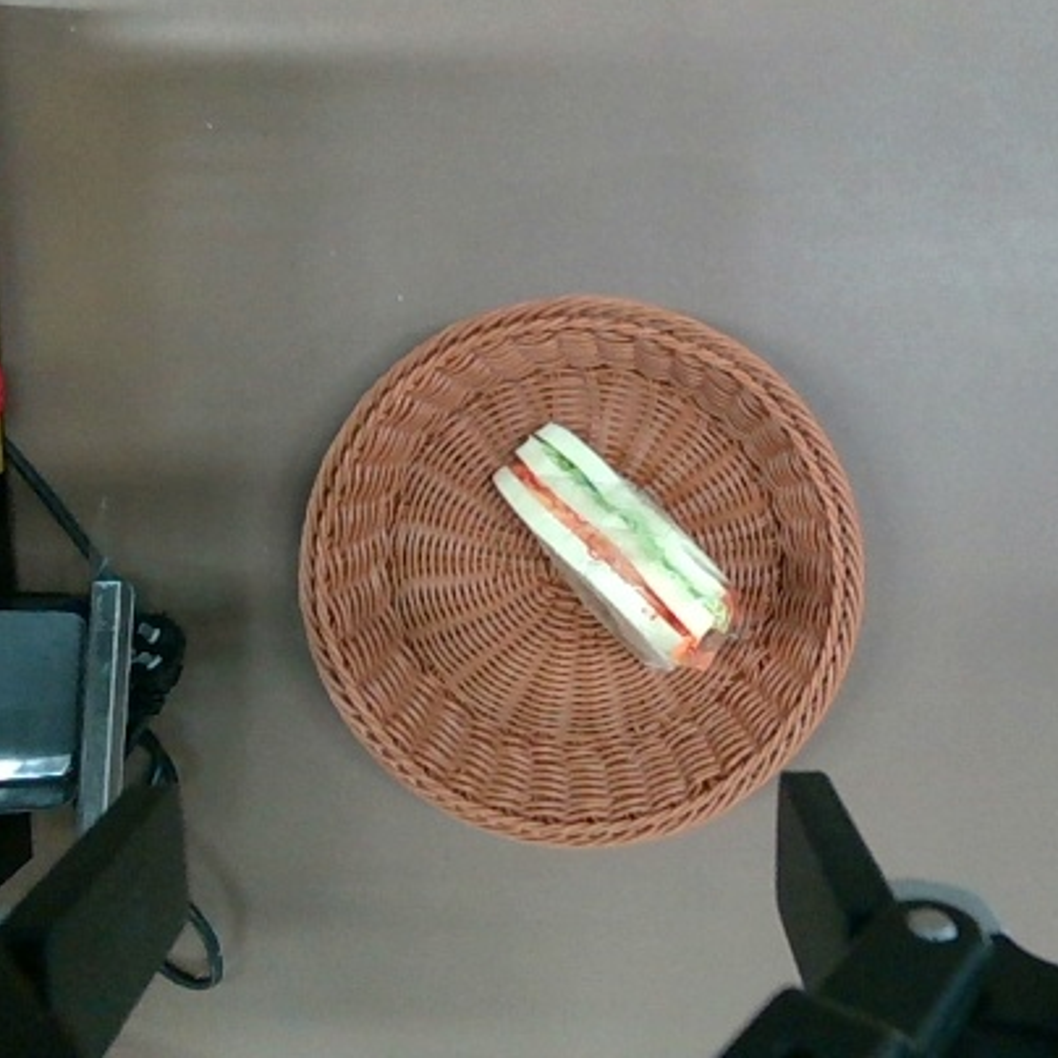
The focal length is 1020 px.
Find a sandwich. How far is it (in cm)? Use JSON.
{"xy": [616, 546], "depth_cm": 48.7}
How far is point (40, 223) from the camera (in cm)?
56.0
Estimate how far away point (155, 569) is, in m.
0.584
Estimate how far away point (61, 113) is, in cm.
55.3
